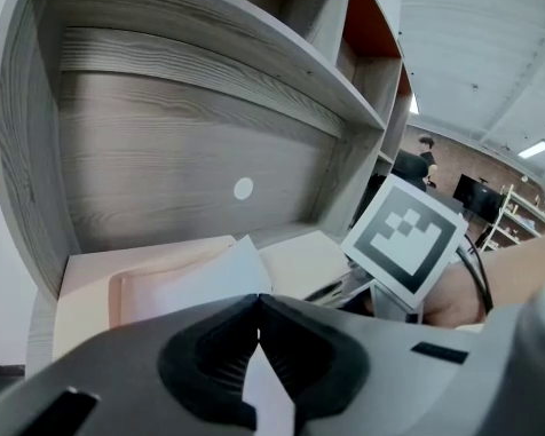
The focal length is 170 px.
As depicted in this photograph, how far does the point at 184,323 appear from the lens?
0.07 m

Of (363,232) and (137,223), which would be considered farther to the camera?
(137,223)

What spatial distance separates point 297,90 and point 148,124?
269mm

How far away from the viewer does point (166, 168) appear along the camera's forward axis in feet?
0.75

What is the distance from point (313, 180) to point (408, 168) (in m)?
0.97

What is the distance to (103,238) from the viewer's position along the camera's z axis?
0.20 meters

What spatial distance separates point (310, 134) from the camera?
398mm

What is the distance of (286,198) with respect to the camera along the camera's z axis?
1.506 ft

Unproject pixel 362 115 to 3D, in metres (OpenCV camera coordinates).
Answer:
(0.203, -0.225, 0.326)

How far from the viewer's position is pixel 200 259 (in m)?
0.24

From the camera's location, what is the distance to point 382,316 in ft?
0.30

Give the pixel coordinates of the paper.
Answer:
(198, 283)

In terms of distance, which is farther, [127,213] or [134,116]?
[127,213]

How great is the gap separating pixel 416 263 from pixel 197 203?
30.7 centimetres

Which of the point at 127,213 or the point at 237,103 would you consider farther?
the point at 237,103

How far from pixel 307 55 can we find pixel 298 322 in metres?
0.24

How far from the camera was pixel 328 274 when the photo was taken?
1.152 feet

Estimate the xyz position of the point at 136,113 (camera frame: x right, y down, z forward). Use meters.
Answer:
(-0.175, -0.136, 0.163)
